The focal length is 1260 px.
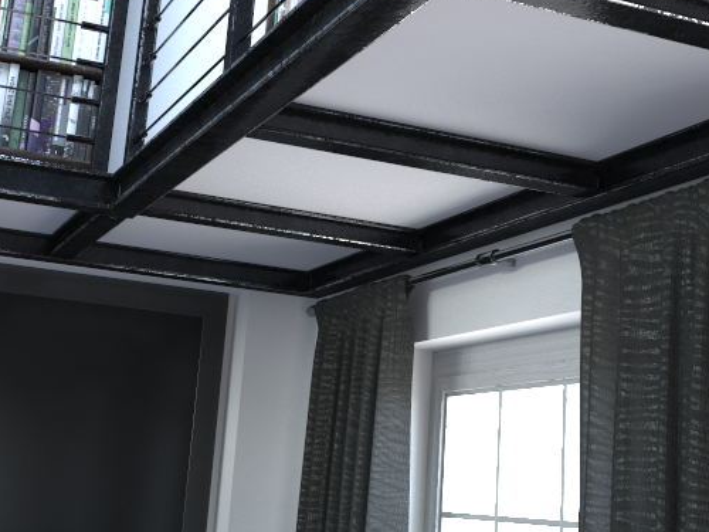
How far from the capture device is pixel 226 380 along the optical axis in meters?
4.42

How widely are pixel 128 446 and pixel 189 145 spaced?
1900 millimetres

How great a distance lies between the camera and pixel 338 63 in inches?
78.6

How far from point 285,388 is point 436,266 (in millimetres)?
963

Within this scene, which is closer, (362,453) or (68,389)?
(362,453)

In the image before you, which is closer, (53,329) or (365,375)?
(365,375)

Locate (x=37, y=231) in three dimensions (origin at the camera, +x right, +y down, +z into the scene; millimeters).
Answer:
(-1000, -109, 3973)

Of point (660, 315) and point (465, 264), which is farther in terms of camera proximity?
point (465, 264)

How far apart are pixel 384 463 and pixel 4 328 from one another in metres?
1.40

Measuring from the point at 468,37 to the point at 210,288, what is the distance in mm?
2432

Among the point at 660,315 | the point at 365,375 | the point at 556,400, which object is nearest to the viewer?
the point at 660,315

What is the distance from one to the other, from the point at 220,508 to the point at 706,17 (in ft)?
9.54

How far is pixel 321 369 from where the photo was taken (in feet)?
13.1

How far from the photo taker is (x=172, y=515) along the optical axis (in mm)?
4235

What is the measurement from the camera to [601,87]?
225 cm

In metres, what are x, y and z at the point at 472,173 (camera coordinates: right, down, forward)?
(0.25, -0.20, 2.66)

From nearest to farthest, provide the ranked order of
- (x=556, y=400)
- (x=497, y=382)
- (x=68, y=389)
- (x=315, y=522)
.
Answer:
1. (x=556, y=400)
2. (x=497, y=382)
3. (x=315, y=522)
4. (x=68, y=389)

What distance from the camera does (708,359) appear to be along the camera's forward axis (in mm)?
2276

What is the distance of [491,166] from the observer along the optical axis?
2660mm

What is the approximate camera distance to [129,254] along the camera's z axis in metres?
4.12

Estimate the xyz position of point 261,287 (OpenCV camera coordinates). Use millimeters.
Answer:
(-313, 70, 4258)

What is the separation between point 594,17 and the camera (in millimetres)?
1766

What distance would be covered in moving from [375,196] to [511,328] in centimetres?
48
